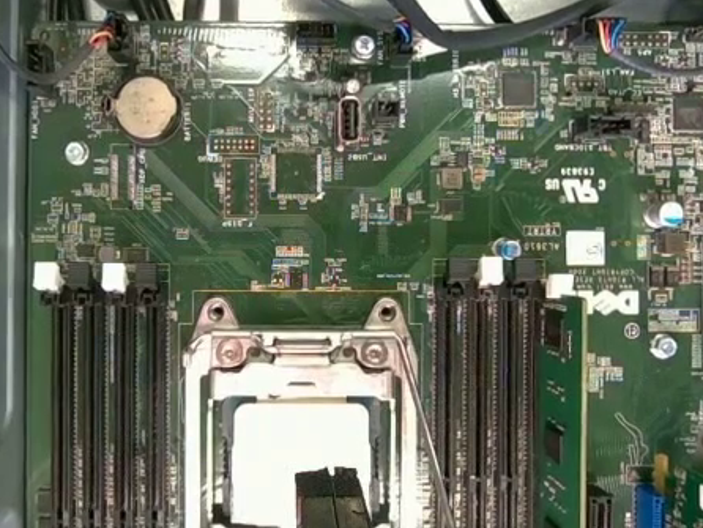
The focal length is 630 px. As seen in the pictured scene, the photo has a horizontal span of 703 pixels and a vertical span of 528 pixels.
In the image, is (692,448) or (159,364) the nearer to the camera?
(159,364)

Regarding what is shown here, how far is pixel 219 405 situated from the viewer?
199mm

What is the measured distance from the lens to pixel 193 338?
200 millimetres

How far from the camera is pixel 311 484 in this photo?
0.15 meters

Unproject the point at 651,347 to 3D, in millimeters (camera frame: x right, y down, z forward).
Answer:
(99, 28, 218)

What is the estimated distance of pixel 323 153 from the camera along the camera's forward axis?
0.674ft

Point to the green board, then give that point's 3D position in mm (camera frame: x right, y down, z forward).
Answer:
(423, 194), at (23, -23, 209)

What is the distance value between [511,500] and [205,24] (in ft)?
0.61

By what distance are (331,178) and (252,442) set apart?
0.288 feet

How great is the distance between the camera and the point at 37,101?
0.639 feet

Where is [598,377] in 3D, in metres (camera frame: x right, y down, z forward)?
(0.081, 0.037, 0.217)

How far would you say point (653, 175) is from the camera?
21.7cm

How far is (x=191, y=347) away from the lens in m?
0.20

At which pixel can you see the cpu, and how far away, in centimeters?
(262,462), 19.7 centimeters

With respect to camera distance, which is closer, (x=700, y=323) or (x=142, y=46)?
(x=142, y=46)

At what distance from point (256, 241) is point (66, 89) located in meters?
0.08

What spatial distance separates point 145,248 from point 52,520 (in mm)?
94

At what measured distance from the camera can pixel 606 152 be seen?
0.21 metres
